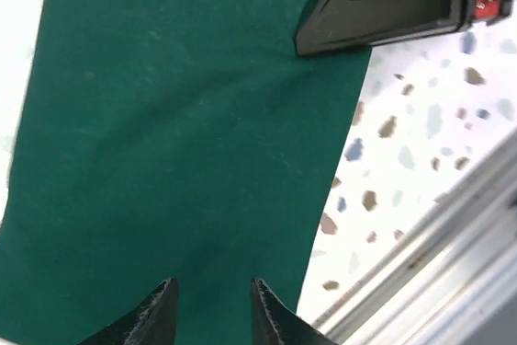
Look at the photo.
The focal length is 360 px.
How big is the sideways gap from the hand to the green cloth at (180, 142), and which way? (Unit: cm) 2.7 left
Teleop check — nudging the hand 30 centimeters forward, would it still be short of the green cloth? No.
